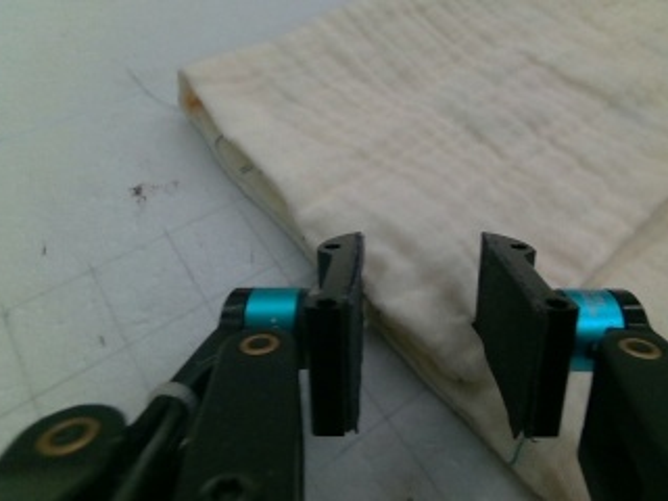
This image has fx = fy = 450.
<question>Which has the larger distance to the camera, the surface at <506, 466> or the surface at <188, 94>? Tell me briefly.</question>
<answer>Looks like the surface at <188, 94>.</answer>
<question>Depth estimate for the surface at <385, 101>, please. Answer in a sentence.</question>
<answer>It's about 6.2 inches away.</answer>
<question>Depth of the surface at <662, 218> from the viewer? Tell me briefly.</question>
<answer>Depth: 5.2 inches.</answer>
